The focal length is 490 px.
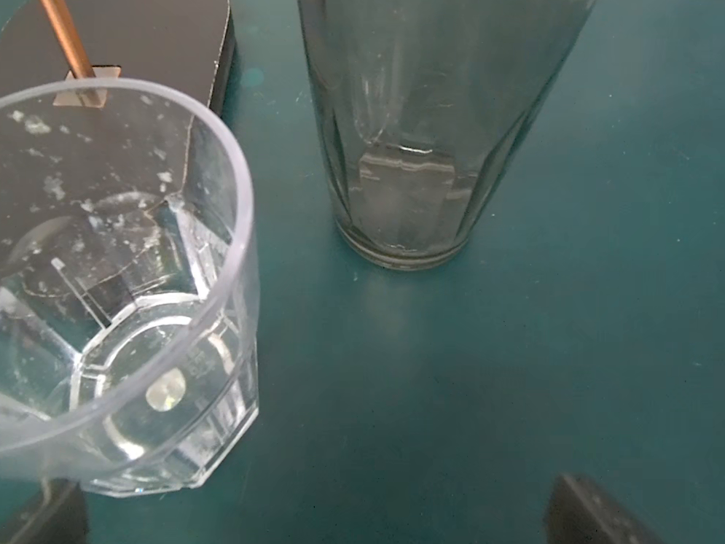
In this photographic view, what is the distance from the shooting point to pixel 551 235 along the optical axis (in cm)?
22.0

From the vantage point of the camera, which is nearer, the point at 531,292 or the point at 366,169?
the point at 366,169

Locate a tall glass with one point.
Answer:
(448, 33)

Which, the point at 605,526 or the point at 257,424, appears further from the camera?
the point at 257,424

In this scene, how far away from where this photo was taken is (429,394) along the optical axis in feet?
0.590

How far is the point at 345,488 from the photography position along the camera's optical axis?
6.36 inches

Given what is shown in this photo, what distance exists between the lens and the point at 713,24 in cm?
31.8

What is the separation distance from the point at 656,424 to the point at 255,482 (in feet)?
0.446

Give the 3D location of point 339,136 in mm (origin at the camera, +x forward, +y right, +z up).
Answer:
(160, -8, 42)

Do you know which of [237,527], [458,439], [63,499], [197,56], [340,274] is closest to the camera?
[63,499]

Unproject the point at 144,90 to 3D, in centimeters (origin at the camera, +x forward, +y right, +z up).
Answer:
(11.9, -5.7, 4.4)

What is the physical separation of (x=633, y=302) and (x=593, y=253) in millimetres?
23

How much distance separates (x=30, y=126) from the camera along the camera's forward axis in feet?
0.378

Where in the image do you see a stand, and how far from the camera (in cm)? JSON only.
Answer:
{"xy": [122, 25], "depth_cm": 23.8}

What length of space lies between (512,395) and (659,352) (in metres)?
0.060

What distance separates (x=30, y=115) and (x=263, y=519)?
0.128 m

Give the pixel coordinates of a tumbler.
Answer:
[48, 291]

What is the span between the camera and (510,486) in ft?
0.553

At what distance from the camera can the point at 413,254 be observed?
197mm

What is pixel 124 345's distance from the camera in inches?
6.30
